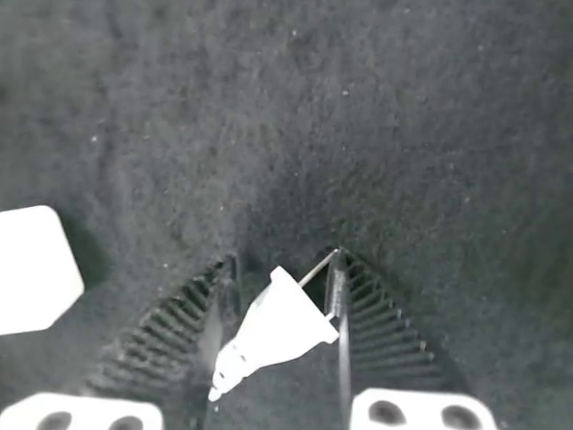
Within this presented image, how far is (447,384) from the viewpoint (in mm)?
86

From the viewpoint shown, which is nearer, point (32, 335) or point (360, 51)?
point (360, 51)

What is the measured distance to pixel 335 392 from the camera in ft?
0.44

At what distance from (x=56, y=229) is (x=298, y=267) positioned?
6.7cm

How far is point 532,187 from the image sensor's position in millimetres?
110

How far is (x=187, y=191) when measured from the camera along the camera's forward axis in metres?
0.12

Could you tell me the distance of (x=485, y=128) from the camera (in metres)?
0.11

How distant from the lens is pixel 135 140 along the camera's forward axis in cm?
11.4

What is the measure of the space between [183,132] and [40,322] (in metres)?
0.06

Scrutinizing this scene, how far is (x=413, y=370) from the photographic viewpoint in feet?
0.29

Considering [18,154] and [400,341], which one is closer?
[400,341]

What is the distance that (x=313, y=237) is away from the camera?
4.69 inches

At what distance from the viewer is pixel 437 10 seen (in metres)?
0.10

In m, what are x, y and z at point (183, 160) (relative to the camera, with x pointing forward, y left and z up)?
(0.115, 0.027, 0.015)

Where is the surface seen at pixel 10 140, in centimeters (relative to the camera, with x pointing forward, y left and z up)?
(11.7, 7.5, 2.0)

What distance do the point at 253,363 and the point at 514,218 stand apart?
8.1 cm

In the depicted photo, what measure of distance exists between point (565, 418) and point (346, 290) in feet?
0.27

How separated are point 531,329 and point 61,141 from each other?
137 mm

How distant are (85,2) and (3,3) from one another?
0.02 meters

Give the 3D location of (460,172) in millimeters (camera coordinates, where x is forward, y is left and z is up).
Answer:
(111, -43, 11)

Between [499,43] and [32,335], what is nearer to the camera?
[499,43]
